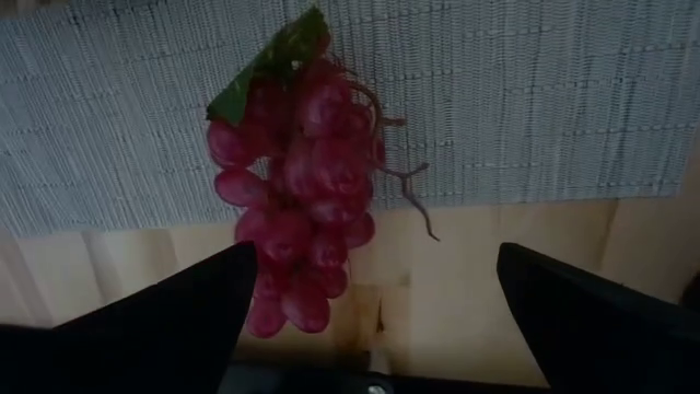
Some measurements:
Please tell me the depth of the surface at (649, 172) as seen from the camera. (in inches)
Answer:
About 6.1 in.
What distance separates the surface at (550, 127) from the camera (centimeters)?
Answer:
Somewhere near 15.3 cm.
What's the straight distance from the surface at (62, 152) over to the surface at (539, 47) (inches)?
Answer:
Just about 9.5 in.
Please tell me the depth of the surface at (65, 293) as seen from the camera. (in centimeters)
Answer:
Maybe 23.4 cm.
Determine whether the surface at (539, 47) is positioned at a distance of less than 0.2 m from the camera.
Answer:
Yes
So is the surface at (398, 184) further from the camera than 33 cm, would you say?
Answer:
No
